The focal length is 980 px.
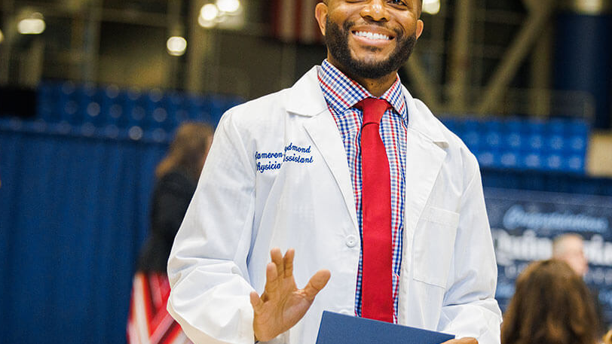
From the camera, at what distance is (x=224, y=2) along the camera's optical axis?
16404mm

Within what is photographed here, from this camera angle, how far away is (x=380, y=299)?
1522mm

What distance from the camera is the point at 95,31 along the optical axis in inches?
623

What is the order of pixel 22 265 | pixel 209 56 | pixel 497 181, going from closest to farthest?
pixel 22 265 < pixel 497 181 < pixel 209 56

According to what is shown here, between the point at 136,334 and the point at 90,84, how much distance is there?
11053 mm

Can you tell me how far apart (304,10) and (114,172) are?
8729 millimetres

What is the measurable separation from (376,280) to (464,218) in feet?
0.77

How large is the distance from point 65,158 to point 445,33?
11.4 meters

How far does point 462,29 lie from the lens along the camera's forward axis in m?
17.5

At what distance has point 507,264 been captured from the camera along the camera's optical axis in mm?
7529

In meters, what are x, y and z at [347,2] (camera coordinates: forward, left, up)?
(1.62, -0.07, 0.28)

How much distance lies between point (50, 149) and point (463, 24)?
1156 cm

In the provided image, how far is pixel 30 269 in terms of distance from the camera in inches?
273

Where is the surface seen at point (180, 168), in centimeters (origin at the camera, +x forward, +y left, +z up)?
(465, 59, 1)

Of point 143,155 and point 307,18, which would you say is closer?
point 143,155

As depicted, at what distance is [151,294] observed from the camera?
4809 millimetres

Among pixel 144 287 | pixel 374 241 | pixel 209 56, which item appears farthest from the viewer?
pixel 209 56

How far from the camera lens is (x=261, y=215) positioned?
157 cm

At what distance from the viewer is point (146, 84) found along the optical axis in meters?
16.0

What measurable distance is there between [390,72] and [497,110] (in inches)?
642

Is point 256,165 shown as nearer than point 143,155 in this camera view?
Yes

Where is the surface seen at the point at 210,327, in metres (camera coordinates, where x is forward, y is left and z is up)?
(1.42, 0.14, -0.23)

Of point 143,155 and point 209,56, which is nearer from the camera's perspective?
point 143,155
